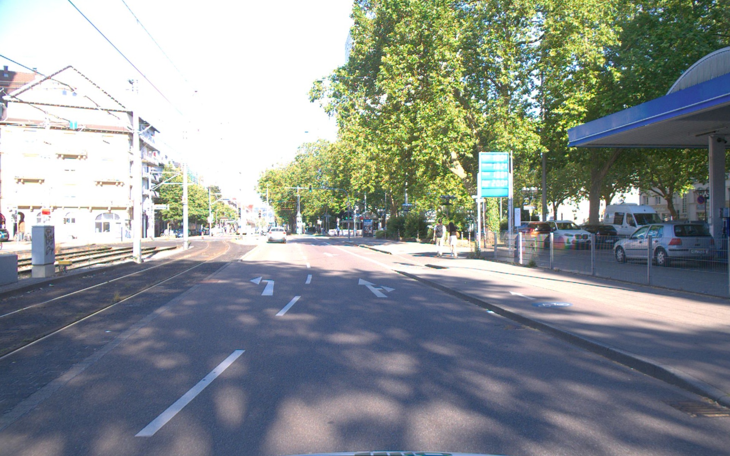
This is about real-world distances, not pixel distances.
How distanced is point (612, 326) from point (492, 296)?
378 centimetres

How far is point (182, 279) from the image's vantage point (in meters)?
15.9

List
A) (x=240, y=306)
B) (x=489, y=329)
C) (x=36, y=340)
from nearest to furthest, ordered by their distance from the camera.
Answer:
(x=36, y=340)
(x=489, y=329)
(x=240, y=306)

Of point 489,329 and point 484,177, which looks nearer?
point 489,329

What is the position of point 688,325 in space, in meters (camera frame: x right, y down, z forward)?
(4.39, 1.33, 8.49)

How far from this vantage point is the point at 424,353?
726 cm

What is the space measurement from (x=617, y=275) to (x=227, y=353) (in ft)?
35.5

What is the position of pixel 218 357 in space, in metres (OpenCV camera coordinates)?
(-1.69, 1.40, 6.79)

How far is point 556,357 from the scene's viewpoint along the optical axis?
7.22 metres

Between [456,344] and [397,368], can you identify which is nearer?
[397,368]

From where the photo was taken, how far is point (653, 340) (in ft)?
25.0

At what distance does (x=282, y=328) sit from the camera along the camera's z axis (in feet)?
28.6

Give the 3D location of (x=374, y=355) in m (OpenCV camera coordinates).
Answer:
(0.04, 1.45, 7.11)

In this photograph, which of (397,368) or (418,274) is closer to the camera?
(397,368)

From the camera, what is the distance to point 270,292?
1332 cm

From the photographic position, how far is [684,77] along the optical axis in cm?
1769

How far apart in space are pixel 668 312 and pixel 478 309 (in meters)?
3.19

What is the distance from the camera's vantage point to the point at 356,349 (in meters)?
7.49

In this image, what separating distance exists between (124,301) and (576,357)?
8.19 m

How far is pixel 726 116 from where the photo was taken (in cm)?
1852

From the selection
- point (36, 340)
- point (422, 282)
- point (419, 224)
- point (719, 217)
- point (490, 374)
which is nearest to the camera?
point (490, 374)

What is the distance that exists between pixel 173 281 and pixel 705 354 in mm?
12280

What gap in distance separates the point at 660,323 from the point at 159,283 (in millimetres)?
11068
